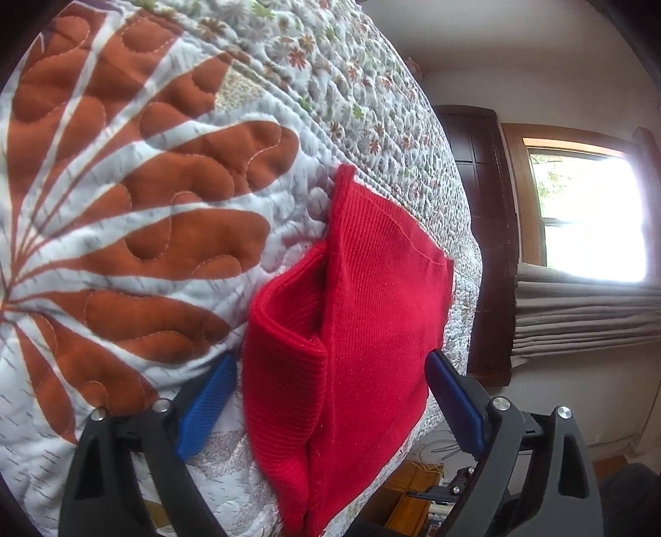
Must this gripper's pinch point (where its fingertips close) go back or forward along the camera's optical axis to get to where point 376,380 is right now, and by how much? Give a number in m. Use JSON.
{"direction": "forward", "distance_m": 0.064}

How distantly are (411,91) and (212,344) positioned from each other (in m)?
0.286

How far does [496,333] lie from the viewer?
1211 mm

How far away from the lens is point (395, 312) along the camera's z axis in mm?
217

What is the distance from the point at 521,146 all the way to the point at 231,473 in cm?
198.4

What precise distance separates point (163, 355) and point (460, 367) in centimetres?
99.9

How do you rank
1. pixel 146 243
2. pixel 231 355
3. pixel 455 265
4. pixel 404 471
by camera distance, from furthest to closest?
pixel 404 471 → pixel 455 265 → pixel 231 355 → pixel 146 243

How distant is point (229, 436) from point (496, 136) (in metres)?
1.895

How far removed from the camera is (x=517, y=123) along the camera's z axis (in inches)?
45.09

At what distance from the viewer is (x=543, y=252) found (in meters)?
1.150

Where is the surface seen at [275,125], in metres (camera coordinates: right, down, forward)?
(-0.024, -0.070, 0.096)

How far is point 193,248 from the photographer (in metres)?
0.074

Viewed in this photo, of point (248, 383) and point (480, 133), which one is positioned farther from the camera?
point (480, 133)

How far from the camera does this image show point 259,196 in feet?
0.318

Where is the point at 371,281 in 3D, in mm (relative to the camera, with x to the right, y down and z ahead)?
(29, 0, 176)

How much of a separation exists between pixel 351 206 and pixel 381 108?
100 millimetres

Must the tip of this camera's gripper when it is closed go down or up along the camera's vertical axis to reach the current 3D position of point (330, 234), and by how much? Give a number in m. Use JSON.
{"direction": "up", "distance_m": 0.061}

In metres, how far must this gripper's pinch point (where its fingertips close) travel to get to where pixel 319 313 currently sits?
0.019

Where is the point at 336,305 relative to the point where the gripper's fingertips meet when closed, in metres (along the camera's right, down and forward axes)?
(0.004, -0.022, 0.008)

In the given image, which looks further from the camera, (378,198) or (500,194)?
(500,194)

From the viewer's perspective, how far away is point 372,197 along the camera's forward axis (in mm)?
174

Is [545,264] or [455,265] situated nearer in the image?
[455,265]

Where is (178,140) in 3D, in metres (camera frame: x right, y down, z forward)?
(-0.049, -0.045, 0.061)

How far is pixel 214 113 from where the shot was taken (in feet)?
0.228

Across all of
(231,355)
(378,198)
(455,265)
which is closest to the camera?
(231,355)

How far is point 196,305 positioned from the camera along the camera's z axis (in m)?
0.077

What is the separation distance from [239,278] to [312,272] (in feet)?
0.148
